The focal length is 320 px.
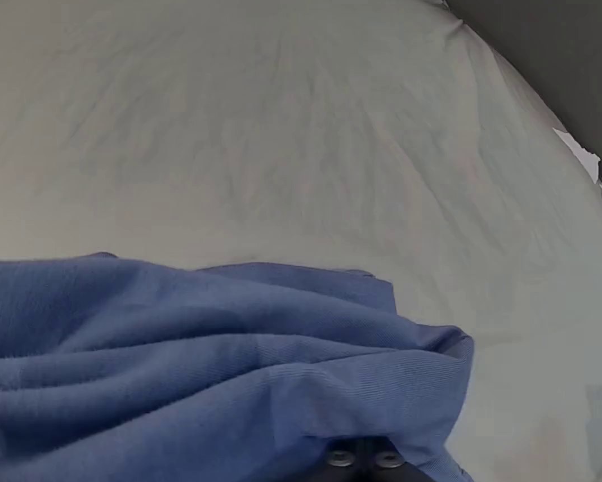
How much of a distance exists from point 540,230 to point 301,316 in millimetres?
278

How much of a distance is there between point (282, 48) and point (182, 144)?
154mm

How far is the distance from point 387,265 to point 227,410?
0.357ft

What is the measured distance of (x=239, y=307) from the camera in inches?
4.32

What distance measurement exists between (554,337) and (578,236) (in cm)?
21.4

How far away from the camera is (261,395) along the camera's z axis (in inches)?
3.56

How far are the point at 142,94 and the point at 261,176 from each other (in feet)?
0.312

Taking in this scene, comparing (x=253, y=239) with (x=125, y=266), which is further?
(x=253, y=239)

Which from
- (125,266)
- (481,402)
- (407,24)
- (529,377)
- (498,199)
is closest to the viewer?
(125,266)

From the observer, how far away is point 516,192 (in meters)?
0.275

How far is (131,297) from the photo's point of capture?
105 millimetres

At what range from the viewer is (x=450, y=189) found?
22.3 centimetres

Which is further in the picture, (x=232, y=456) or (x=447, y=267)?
(x=447, y=267)

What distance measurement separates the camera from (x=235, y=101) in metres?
0.191

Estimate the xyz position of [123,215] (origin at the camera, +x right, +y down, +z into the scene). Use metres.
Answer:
(-0.077, -0.013, 0.128)

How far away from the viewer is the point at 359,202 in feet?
0.586

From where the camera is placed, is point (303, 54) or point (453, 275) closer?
point (453, 275)

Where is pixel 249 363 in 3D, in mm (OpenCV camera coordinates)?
(-18, 39, 100)

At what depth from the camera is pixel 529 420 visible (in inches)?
5.43

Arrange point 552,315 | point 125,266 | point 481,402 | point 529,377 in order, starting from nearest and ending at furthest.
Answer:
1. point 125,266
2. point 481,402
3. point 529,377
4. point 552,315

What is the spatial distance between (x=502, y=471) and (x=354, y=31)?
448mm

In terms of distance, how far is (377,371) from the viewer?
0.319 ft

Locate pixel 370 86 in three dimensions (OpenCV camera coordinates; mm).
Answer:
(55, -140, 265)
